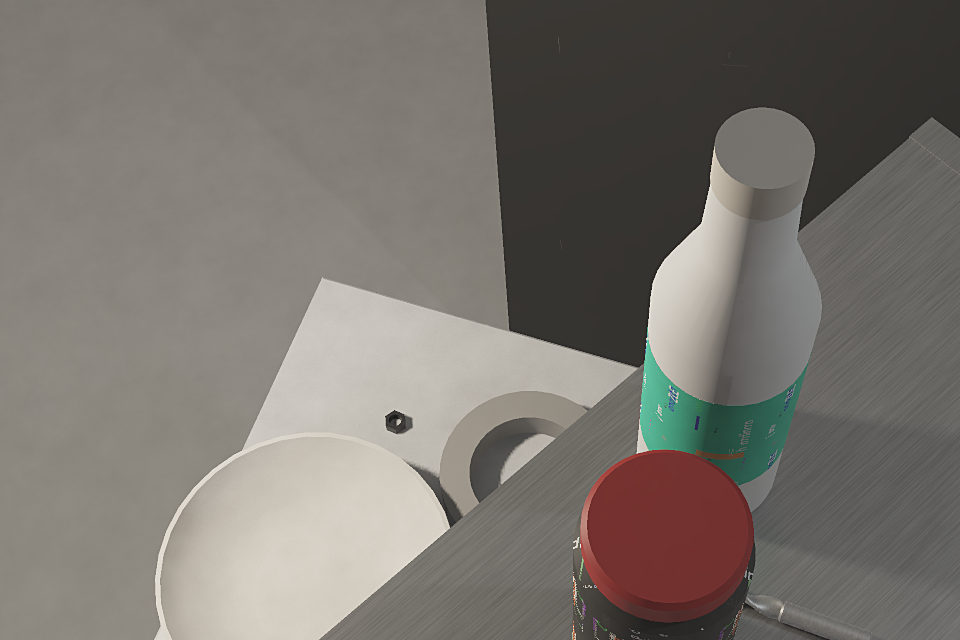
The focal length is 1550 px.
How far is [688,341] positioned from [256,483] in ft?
1.70

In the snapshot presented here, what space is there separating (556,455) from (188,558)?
37.7 cm

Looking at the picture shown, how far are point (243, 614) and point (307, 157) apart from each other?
4.134 feet

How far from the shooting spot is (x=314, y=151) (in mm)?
2162

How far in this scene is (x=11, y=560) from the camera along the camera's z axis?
1.89m

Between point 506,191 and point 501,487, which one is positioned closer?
point 501,487

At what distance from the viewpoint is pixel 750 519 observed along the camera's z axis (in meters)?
0.50

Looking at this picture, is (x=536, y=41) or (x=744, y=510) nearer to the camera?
(x=744, y=510)

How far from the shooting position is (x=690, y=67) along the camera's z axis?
133.2 centimetres

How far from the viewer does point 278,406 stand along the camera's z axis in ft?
3.43

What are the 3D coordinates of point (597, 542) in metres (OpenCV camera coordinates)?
(0.038, 0.071, 0.494)

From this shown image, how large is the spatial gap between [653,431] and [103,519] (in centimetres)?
141.8

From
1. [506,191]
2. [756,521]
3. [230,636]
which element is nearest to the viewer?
[756,521]

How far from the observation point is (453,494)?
3.219ft

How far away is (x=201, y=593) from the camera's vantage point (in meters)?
0.97

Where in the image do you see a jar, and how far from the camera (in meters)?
(662, 551), 0.492 meters

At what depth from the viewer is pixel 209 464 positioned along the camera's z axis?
6.352 ft

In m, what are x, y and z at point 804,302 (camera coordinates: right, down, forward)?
(0.110, -0.006, 0.525)
